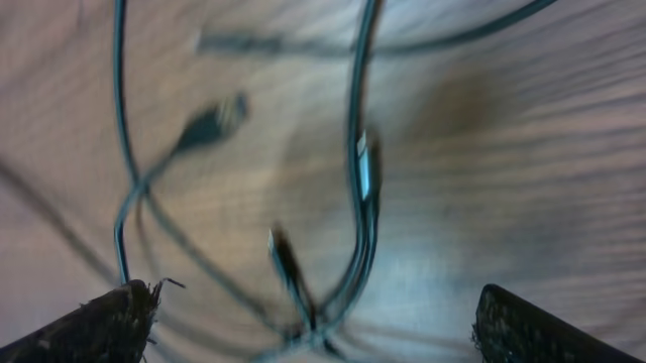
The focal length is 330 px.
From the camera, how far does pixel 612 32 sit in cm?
11.8

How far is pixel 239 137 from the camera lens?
0.171 meters

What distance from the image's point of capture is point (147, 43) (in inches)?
6.54

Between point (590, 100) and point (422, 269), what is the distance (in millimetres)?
103

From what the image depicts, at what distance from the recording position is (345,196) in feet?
0.546

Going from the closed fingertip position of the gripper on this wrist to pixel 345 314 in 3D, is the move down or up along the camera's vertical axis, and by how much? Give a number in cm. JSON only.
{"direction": "down", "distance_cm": 4.4}

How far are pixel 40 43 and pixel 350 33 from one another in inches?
6.94

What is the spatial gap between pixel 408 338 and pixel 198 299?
137 millimetres

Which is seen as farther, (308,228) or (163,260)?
(163,260)

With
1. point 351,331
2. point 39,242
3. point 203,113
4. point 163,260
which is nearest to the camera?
point 203,113

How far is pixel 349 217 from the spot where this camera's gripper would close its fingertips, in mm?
78

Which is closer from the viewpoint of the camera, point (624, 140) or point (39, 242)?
point (624, 140)

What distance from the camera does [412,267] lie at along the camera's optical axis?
0.170m

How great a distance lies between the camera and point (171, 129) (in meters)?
0.180

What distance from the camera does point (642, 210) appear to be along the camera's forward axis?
0.440 feet

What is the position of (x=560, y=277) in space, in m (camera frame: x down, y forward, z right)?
(0.046, 0.152, 0.113)

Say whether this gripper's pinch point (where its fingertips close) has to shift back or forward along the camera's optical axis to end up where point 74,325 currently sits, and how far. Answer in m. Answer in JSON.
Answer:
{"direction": "back", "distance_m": 0.029}

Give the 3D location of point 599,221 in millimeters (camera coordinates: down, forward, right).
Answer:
(18, 140, 120)

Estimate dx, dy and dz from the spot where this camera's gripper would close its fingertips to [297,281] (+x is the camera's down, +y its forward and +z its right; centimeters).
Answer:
(2.5, 9.8, -1.3)

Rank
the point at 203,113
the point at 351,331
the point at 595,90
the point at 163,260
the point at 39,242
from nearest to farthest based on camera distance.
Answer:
the point at 595,90, the point at 203,113, the point at 351,331, the point at 163,260, the point at 39,242

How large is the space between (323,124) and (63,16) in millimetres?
153

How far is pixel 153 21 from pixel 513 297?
18.8cm

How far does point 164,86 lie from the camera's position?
0.564ft

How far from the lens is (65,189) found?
21.7 cm

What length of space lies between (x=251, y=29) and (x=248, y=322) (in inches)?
6.94

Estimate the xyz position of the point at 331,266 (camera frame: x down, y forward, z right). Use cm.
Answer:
(4.9, 18.3, 0.6)

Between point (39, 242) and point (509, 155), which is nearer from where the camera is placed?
point (509, 155)
